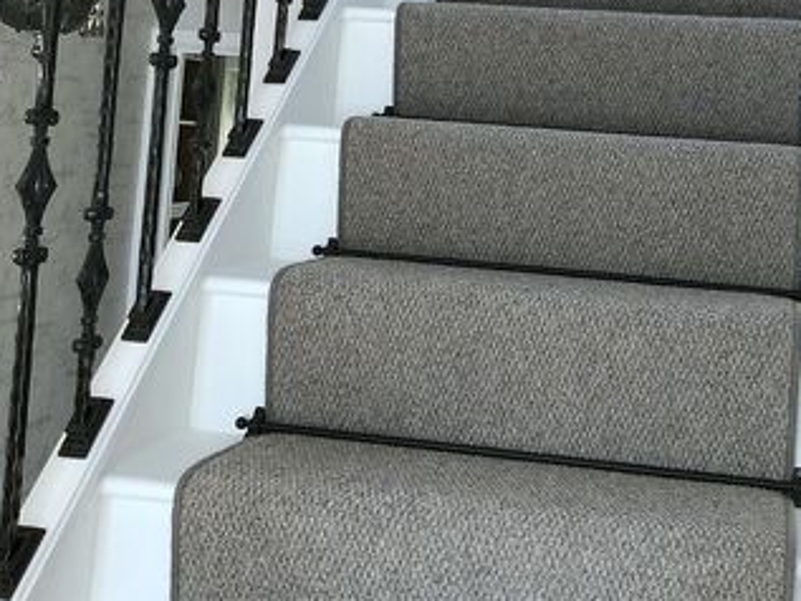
lens-to-grey carpet runner at pixel [572, 200] distance (meters) = 2.6
